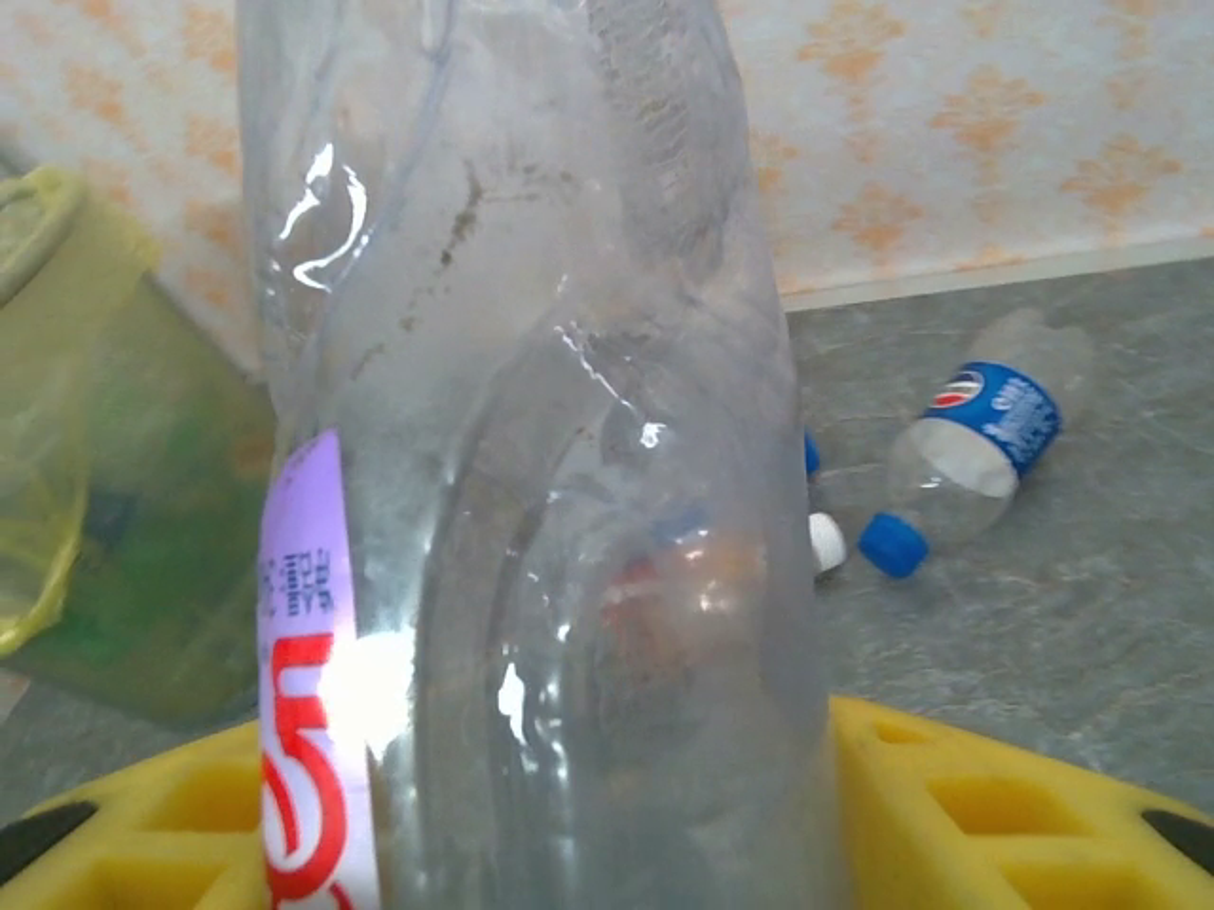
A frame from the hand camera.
The estimated width of the blue-capped bottle at column 958, row 463 is 5.3 centimetres.
The picture puts the blue-capped bottle at column 958, row 463 at a depth of 35.7 centimetres.
Measured along its longest side, the blue-capped bottle at column 958, row 463 is about 15.4 centimetres.
The white cap at column 827, row 541 is at a depth of 38.2 centimetres.
